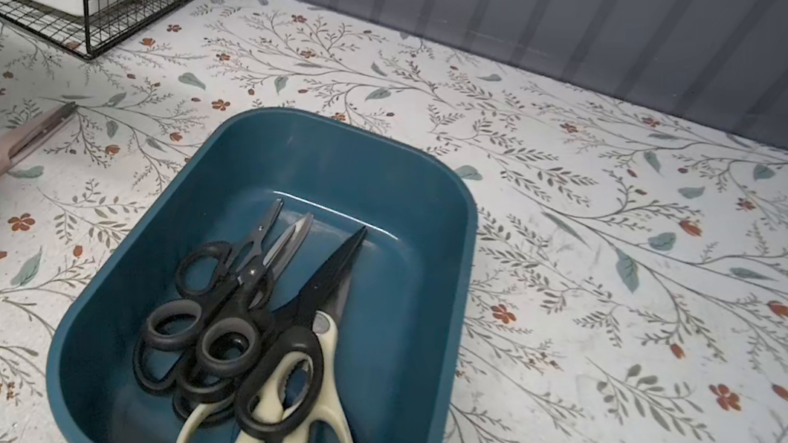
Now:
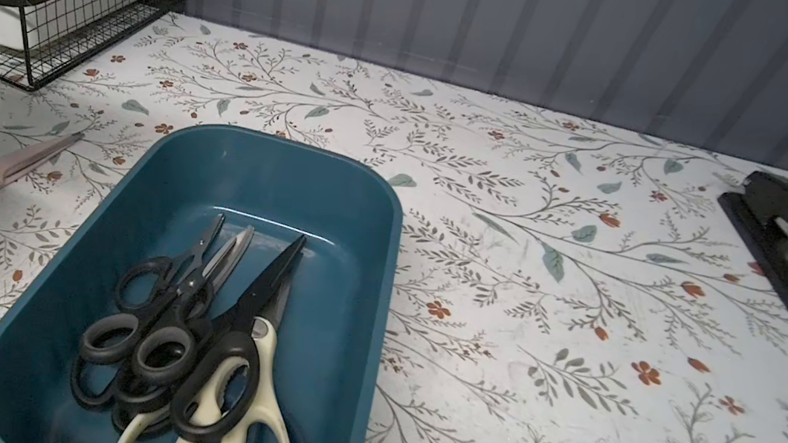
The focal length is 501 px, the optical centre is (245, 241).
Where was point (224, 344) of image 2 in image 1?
[287, 338]
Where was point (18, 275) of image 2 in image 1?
[79, 250]
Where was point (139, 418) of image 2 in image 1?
[201, 407]
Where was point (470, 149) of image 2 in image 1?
[541, 141]
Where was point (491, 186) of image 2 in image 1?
[562, 183]
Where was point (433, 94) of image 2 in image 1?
[502, 80]
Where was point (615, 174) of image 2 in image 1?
[698, 177]
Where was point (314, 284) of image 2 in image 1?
[374, 278]
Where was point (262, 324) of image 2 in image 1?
[323, 319]
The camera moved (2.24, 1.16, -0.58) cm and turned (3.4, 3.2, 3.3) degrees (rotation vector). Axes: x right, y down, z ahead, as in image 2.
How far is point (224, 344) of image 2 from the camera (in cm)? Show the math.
Same point in image 1: (287, 338)
Lens distortion: small
With the camera's turn undone = (287, 338) rotated by (-3.4, -3.2, -3.3) degrees = (266, 367)
Disparity in x = 266 − 224 = 42 px
Pixels from centre = 266 − 245 = 21 px
Depth = (focal length × move right − pixels from centre × move ahead) ÷ disparity = (501 × 2.24 − 21 × (-0.58)) ÷ 42 = (1122.24 − (-12.18)) ÷ 42 = 1134.42 ÷ 42 = 27.0 cm
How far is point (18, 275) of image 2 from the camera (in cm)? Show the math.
Same point in image 1: (79, 250)
Lens distortion: small
With the camera's turn undone = (79, 250) rotated by (-3.4, -3.2, -3.3) degrees = (48, 291)
Disparity in x = 48 − 18 = 30 px
Pixels from centre = 48 − 245 = -197 px
Depth = (focal length × move right − pixels from centre × move ahead) ÷ disparity = (501 × 2.24 − (-197) × (-0.58)) ÷ 30 = (1122.24 − 114.26) ÷ 30 = 1007.98 ÷ 30 = 33.6 cm
